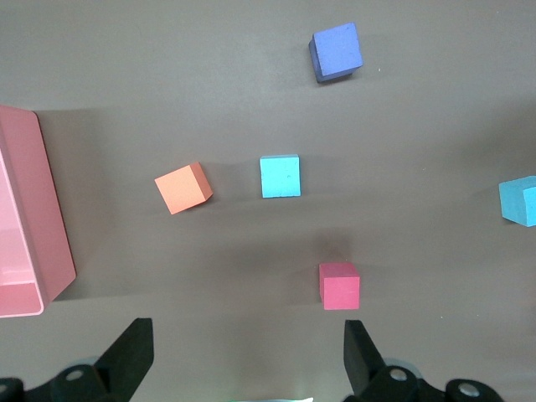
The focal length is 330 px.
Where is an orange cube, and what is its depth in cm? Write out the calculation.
Position in the image: (185, 188)
Edge pixels: (176, 170), (192, 206)
Apparent size = √((192 − 176)² + (206 − 170)²) = 39 px
Actual size ≈ 5.9 cm
Depth = focal length × actual size / apparent size = 330 × 5.9 / 39 = 49.9 cm
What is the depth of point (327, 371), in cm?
63.9
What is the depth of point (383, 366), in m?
0.114
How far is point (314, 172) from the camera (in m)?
0.549
